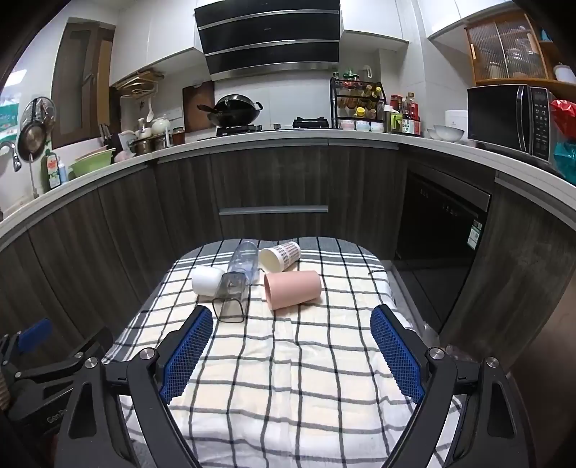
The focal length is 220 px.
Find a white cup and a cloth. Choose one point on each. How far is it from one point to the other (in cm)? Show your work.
White cup: pixel (277, 259), depth ≈ 51.2 cm
Cloth: pixel (298, 387), depth ≈ 28.9 cm
Offset in the image plane ≈ 19.1 cm
Depth offset = 51.2 − 28.9 = 22.3 cm
Total distance = √(offset in the image plane² + depth offset²) = √(19.1² + 22.3²) = 29.4 cm
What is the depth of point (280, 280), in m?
0.422
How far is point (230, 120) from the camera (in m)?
1.107
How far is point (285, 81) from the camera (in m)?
1.246
